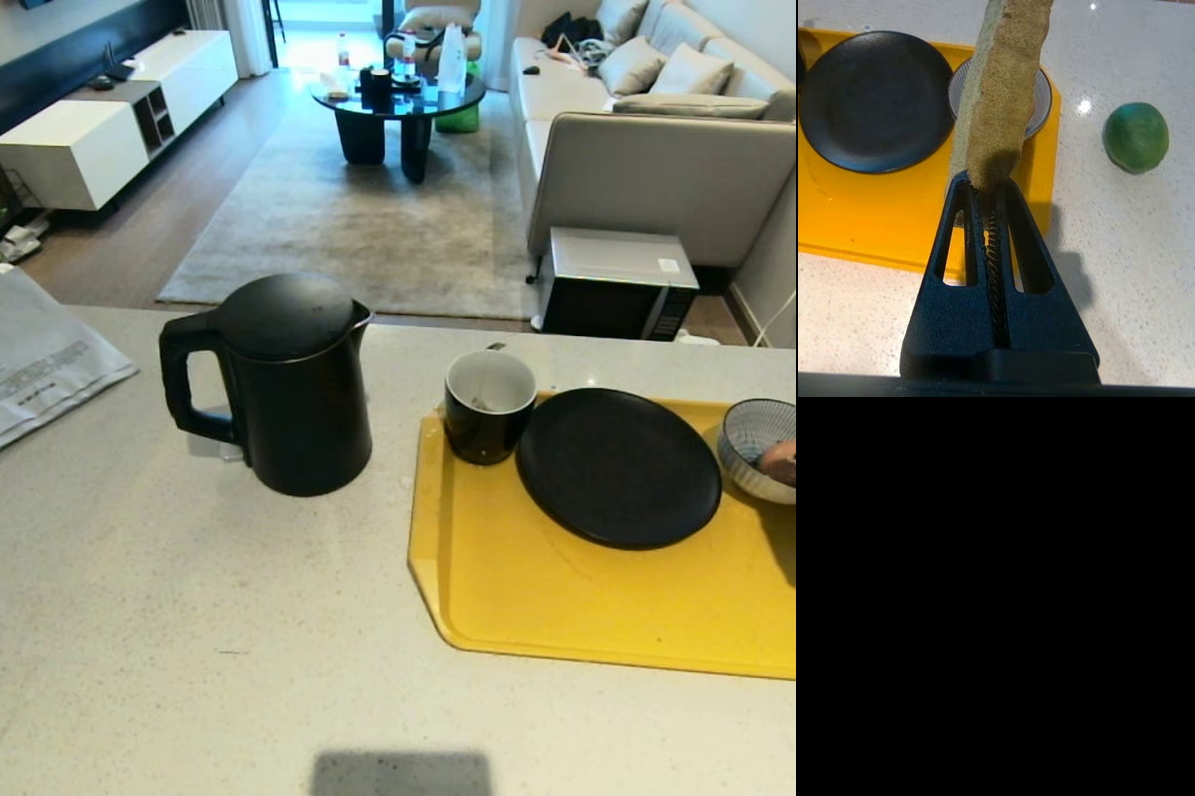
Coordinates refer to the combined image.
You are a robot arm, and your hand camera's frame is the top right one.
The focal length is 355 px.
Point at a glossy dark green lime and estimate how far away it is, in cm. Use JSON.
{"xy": [1135, 137], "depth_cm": 39.5}
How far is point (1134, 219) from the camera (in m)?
0.425
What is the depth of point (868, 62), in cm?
47.8
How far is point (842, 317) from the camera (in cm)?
40.7
